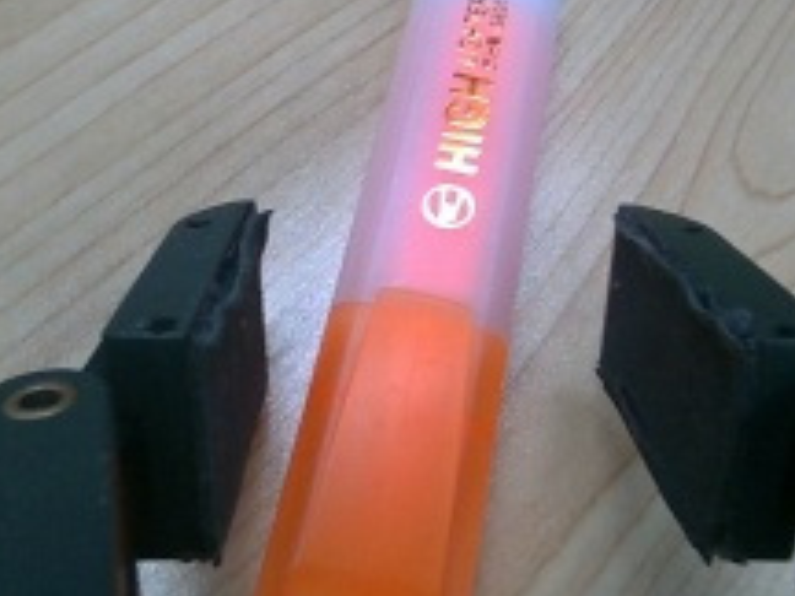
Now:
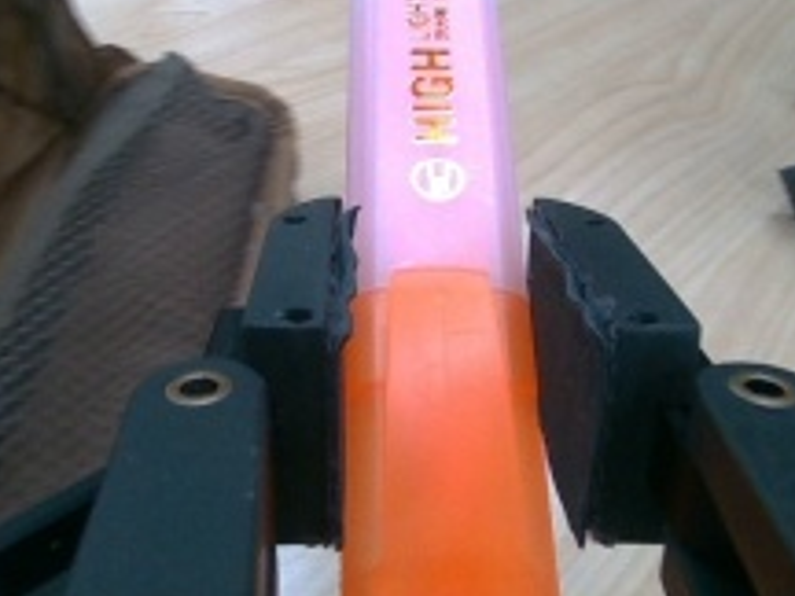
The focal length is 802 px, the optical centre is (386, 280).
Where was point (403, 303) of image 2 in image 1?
moved
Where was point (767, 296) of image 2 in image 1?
out of view
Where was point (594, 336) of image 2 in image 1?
on the gripper
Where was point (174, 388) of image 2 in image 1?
on the gripper
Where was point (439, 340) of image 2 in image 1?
moved
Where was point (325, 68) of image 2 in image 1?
out of view
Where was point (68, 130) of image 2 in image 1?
out of view
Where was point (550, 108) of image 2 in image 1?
out of view
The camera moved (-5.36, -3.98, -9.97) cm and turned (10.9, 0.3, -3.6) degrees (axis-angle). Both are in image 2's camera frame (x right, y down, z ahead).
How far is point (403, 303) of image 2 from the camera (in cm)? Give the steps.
Same point in image 1: it moved, so can't triangulate
Depth by eye ≈ 9.1 cm
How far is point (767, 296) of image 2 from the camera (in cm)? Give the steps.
Same point in image 1: out of view, so can't triangulate
Depth by eye ≈ 28.0 cm
